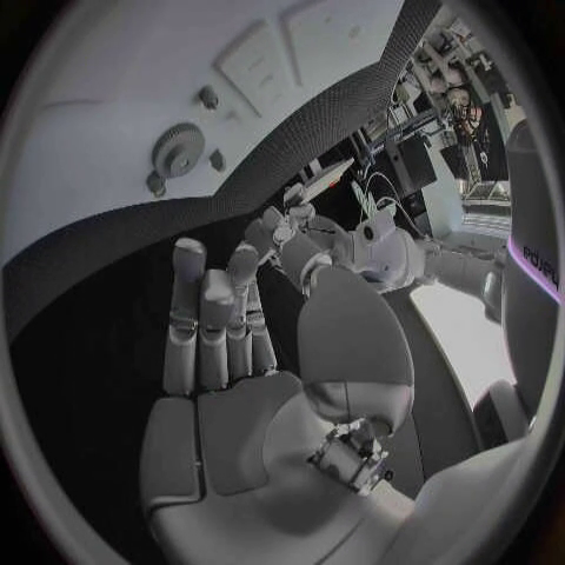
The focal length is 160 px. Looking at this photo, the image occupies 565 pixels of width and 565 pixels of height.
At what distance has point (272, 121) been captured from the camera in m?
0.203

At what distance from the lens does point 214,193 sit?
31.2 cm

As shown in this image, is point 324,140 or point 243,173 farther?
point 324,140

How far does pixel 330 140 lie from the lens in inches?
17.58

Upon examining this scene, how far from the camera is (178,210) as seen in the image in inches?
9.98

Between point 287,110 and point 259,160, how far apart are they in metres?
0.133

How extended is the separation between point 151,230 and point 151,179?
13.2 cm

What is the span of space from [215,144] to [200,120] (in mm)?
53

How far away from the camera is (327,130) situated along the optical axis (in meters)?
0.352

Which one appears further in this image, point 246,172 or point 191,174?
point 246,172

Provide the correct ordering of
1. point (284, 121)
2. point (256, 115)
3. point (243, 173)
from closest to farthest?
point (256, 115) < point (284, 121) < point (243, 173)

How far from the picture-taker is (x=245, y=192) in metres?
0.439

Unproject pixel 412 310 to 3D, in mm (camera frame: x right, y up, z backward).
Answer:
(1637, -264, -1517)

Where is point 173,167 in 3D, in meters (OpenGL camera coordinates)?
(-0.109, 0.096, -0.127)

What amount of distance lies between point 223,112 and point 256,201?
507mm

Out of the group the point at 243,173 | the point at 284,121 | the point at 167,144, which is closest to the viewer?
the point at 167,144

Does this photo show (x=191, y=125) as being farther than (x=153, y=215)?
No

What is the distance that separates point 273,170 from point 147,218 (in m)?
0.350

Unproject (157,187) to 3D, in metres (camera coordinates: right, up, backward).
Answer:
(-0.136, 0.086, -0.135)

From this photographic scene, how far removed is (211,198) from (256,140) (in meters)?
0.149

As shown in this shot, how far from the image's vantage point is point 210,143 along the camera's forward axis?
0.163 m

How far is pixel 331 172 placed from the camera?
3.911ft

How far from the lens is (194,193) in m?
0.244
